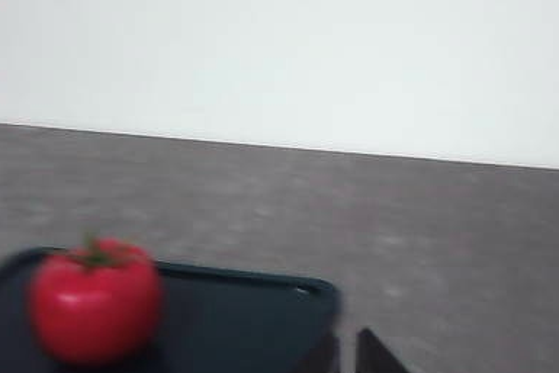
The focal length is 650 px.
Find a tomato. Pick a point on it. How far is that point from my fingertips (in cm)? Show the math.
Where the fingertips would meet: pixel (349, 352), depth ≈ 12.3 cm
Tomato: pixel (93, 302), depth ≈ 37.8 cm
Forward = object depth − fingertip depth = 37.8 − 12.3 = 25.5 cm
Right of the fingertips ≈ -14.5 cm
Down from the fingertips ≈ 3.2 cm
Distance = √(forward² + right² + down²) = √(25.5² + (-14.5)² + 3.2²) = 29.5 cm
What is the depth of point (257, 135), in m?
0.774
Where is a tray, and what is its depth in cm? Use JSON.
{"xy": [217, 349], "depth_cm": 43.0}
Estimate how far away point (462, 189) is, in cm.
66.9
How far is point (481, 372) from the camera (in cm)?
41.7
